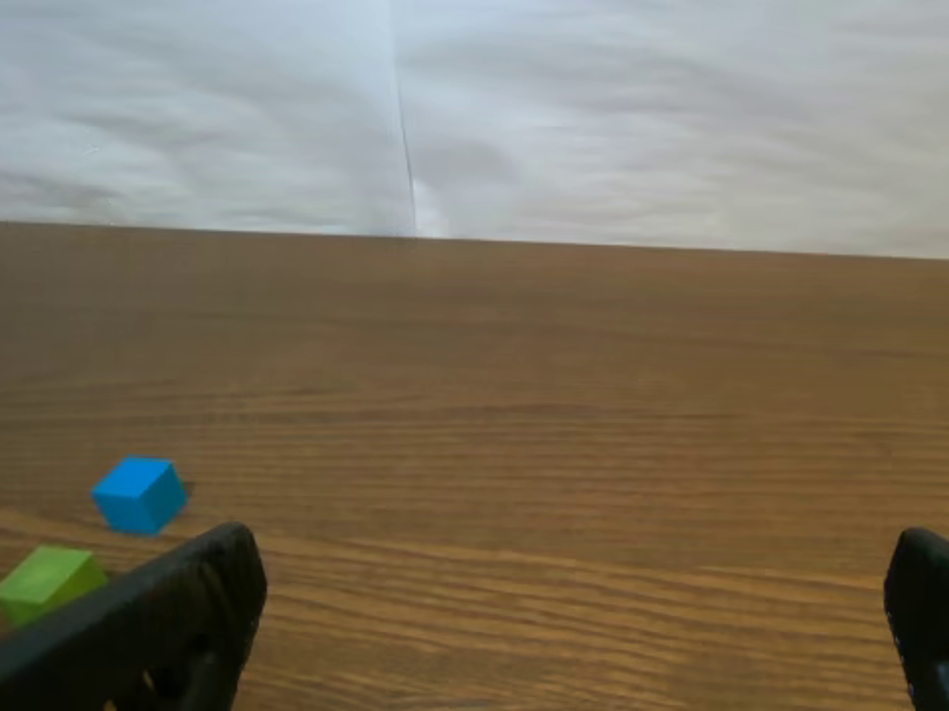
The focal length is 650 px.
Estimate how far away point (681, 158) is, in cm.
58.6
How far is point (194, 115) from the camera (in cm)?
61.6
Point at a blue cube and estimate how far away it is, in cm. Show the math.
Position in the image: (137, 492)
Edge pixels: (115, 466), (166, 523)
Size in the image = √((166 − 115)² + (523 − 466)²) = 76 px
Real size ≈ 3.9 cm
Distance = focal length × real size / size in the image = 650 × 3.9 / 76 = 33.4 cm
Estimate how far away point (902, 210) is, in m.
0.589
